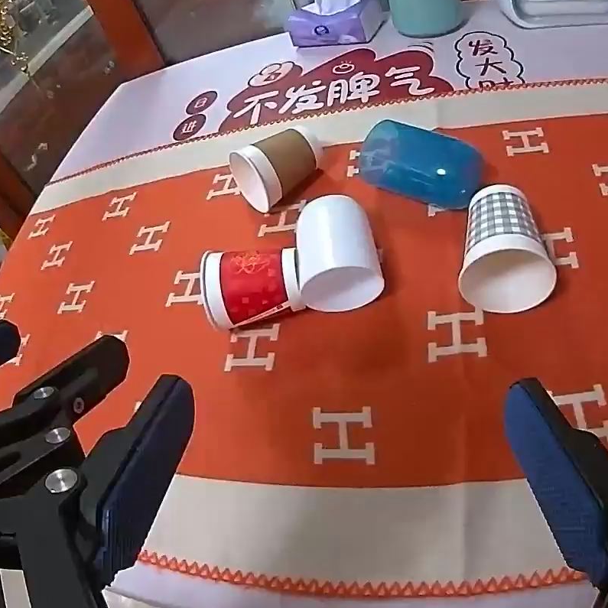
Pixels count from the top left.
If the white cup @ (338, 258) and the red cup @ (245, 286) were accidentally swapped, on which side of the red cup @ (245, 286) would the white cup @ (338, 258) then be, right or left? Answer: left
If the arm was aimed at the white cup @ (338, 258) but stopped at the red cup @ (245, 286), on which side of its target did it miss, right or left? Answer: left
